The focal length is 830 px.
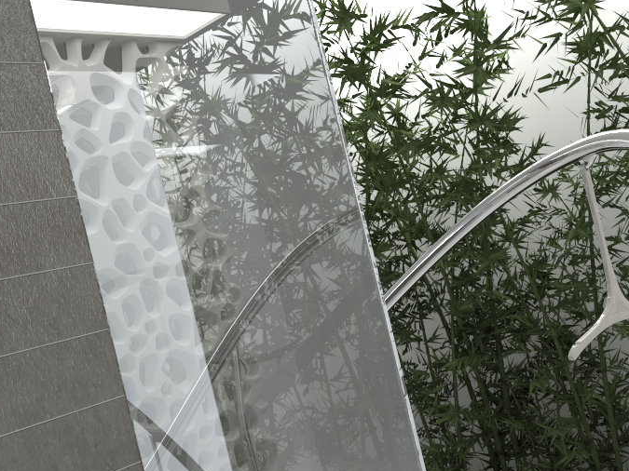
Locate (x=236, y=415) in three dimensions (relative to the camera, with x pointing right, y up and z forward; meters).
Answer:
(-0.17, -0.39, 1.78)

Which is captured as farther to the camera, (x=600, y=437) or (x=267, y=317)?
(x=600, y=437)

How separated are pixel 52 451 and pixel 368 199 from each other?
12.8 feet

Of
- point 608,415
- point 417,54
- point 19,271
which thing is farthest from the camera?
point 417,54

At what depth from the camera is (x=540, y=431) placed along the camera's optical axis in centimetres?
456

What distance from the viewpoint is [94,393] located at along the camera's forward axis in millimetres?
1534

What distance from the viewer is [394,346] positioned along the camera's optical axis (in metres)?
2.25

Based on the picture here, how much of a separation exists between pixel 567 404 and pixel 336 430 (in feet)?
11.4

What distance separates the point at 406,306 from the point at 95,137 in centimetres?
361

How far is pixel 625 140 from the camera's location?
233cm

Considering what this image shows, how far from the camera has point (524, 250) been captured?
5.17 meters

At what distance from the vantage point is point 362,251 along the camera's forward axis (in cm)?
223

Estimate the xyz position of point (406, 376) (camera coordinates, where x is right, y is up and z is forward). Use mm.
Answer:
(550, -844, 4929)

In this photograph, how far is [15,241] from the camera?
4.86 ft

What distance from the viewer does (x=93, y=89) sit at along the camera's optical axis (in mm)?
1684

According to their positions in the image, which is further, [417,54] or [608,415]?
[417,54]

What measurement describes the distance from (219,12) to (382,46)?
2.69 m

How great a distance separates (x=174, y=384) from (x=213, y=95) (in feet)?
2.25

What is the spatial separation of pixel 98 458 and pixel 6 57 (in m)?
0.77

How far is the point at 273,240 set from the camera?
6.50ft

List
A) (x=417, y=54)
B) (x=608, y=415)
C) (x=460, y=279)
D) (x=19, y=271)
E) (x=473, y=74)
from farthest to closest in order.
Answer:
(x=417, y=54) > (x=460, y=279) > (x=608, y=415) > (x=473, y=74) > (x=19, y=271)

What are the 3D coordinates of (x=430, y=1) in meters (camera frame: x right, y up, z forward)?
(0.73, 1.48, 5.38)

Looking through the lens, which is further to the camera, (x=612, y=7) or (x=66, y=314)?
(x=612, y=7)
